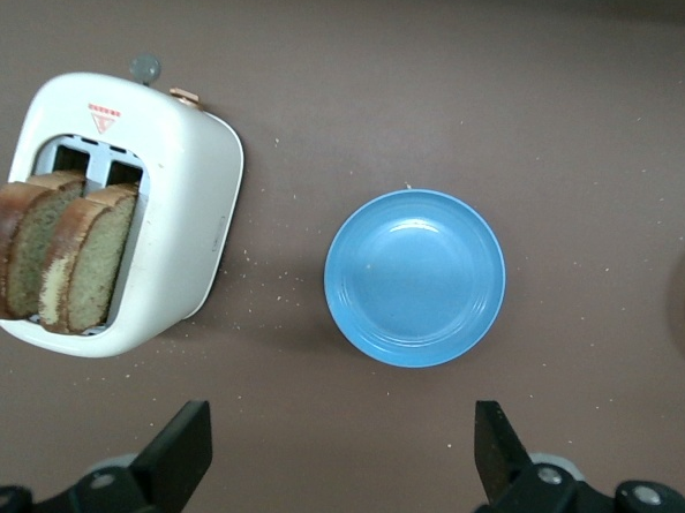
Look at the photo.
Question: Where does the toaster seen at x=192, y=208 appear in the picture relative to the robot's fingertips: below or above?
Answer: above

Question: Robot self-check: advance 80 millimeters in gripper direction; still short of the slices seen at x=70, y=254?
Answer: yes

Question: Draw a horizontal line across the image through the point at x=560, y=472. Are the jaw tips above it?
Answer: yes

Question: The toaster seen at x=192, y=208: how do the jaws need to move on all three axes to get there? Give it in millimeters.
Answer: 140 millimeters to the left, 72 millimeters up, 211 millimeters forward

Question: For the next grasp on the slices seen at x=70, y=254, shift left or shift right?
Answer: left

